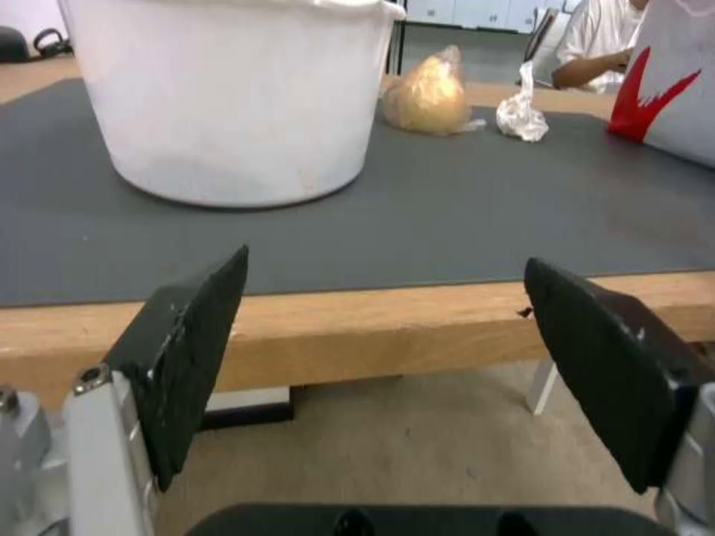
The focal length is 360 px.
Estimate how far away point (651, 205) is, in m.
0.30
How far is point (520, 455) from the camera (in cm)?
112.7
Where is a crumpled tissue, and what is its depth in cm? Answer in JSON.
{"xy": [522, 115], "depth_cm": 41.9}
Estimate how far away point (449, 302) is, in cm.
17.7
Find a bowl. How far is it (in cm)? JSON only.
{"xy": [232, 97], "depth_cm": 18.4}
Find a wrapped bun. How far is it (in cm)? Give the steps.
Pixel: (427, 98)
Endpoints: (382, 113), (465, 86)
Apparent size = sqrt((465 - 382)**2 + (113 - 86)**2) = 87 px
Actual size ~ 9.4 cm
Distance from the camera = focal length * actual size / apparent size = 360 * 9.4 / 87 = 38.9 cm
